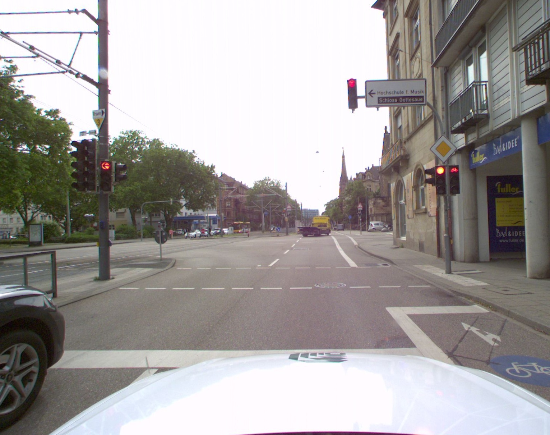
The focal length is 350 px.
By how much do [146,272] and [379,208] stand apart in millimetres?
63805

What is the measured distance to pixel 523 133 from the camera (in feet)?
26.0

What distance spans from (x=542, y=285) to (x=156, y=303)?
7.82m

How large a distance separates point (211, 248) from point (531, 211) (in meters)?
19.2

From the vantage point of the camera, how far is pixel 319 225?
4865 cm

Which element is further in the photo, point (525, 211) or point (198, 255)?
point (198, 255)

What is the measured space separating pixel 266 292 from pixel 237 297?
27.6 inches

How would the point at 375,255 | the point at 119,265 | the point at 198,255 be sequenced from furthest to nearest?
the point at 198,255 > the point at 375,255 > the point at 119,265

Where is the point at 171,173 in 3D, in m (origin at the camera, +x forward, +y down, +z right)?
(69.78, -8.39, -19.55)

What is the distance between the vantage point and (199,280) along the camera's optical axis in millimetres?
9790

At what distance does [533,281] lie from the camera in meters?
7.24

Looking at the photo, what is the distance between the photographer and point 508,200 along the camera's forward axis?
11.4 meters

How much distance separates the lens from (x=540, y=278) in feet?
24.9

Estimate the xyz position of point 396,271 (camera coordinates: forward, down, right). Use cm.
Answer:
(1020, 164, 371)

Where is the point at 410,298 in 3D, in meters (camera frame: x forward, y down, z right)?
(6.49, 1.56, 2.64)

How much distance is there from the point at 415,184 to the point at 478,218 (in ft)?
15.9

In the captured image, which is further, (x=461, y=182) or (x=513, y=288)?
(x=461, y=182)

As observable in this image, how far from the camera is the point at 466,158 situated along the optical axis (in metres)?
11.4

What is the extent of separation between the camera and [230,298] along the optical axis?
7.19 m

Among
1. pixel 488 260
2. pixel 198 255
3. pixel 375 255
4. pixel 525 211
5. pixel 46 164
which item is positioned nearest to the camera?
pixel 525 211

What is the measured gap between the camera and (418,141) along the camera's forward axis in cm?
1532

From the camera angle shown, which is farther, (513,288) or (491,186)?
(491,186)

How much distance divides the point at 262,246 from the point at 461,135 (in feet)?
54.1
